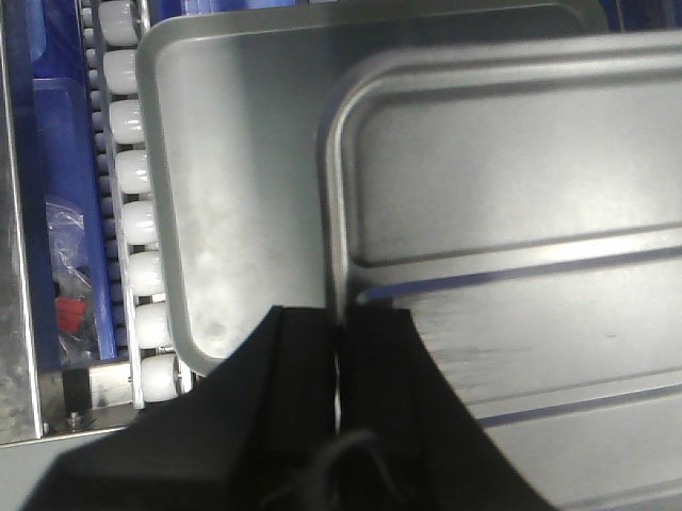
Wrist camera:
Any idea how far the point at (261, 145) is from the point at (177, 293)? I need it in centimeters.
11.4 cm

So how far is the point at (615, 144) from the point at (211, 452)? I need it in centimeters.
12.1 cm

How far is the point at (442, 120) away from the point at (282, 291)? I need it in centimeters.
24.7 cm

Camera-to-point at (615, 346) range? I need it in centimeters.
14.8 cm

What's the camera's distance to the point at (177, 293)? I need it in centimeters.
34.8 cm

